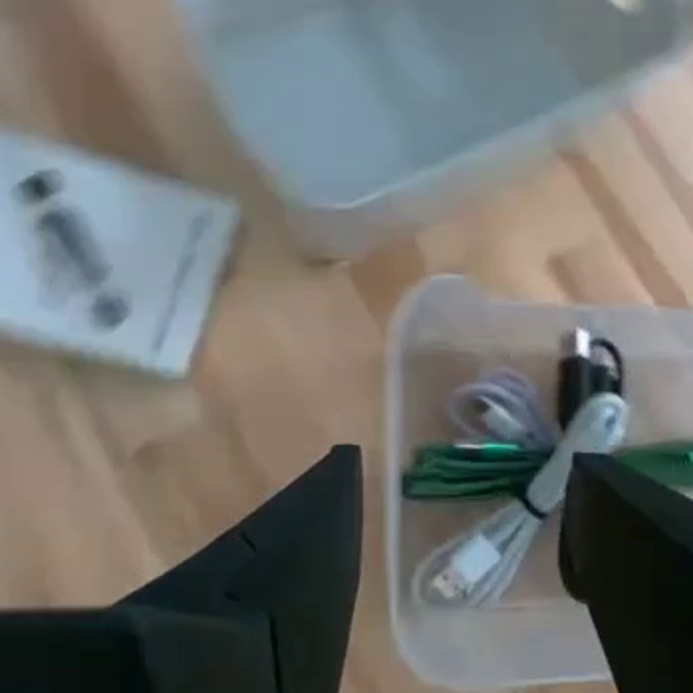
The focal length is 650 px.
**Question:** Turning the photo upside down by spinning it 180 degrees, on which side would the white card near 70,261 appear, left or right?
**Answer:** right

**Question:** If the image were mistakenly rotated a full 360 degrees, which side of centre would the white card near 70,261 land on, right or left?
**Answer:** left

